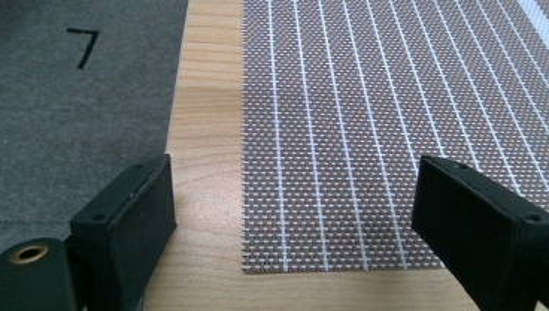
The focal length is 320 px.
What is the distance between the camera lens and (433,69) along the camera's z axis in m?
0.148

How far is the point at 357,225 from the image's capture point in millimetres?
108

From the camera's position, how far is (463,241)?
75mm

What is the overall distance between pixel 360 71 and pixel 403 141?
0.037m

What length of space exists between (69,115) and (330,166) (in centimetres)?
93.1

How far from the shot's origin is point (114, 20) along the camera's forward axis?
40.77 inches

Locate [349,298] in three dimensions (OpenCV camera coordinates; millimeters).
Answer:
(22, 42, 97)

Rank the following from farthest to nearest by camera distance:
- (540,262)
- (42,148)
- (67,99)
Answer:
(67,99) > (42,148) > (540,262)

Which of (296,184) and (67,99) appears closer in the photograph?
(296,184)

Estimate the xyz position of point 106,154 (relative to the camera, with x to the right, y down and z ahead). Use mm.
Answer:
(-425, -2, 805)

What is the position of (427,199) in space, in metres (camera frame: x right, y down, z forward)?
(0.041, 0.012, 0.088)

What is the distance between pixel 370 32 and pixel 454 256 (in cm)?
11.4

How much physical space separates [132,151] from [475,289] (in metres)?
0.853

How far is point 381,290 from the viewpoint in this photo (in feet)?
0.324

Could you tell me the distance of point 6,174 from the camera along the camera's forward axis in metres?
0.749

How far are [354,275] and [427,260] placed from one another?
2.5 centimetres

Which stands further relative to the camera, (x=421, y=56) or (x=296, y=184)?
(x=421, y=56)

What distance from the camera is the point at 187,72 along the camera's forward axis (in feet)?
0.433

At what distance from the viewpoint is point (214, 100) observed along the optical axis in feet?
0.415

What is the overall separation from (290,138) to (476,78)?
0.309ft

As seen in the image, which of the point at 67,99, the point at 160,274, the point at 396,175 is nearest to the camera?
the point at 160,274

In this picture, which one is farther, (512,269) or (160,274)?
(160,274)

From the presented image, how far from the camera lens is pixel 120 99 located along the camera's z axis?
0.890 metres
